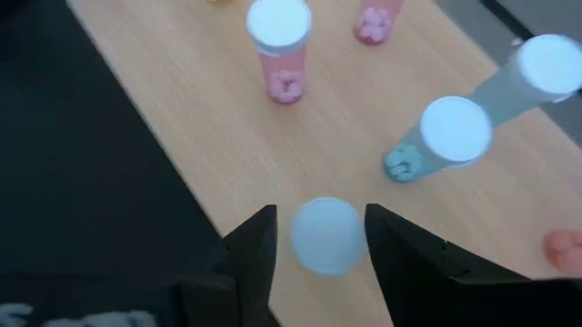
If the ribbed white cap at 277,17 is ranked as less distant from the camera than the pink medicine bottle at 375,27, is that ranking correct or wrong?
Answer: correct
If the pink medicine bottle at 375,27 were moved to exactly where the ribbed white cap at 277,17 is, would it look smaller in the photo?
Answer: no
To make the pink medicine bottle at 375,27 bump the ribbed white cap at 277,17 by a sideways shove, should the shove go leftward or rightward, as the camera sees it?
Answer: leftward
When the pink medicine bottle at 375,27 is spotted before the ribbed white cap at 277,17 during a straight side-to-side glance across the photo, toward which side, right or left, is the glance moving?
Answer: left
